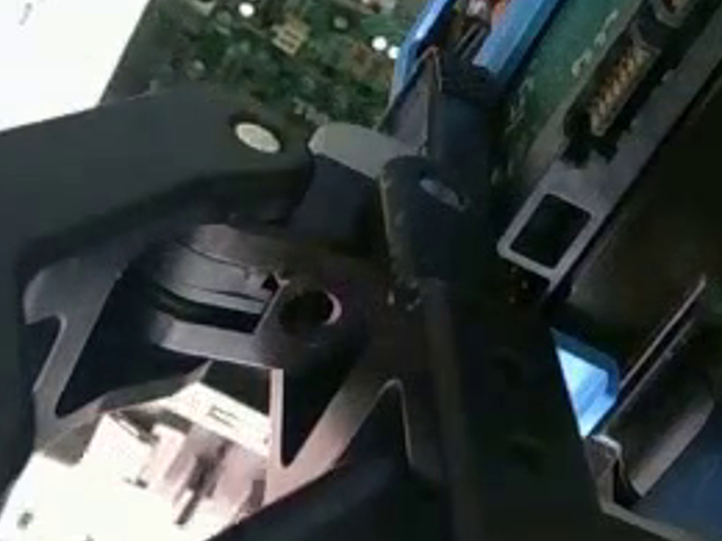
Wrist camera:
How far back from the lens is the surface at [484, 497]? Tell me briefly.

Depth: 76 millimetres.

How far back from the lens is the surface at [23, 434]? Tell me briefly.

Depth: 72 millimetres.

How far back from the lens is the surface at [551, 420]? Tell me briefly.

Depth: 87 millimetres.

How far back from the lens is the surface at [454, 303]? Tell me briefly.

Depth: 95 millimetres.

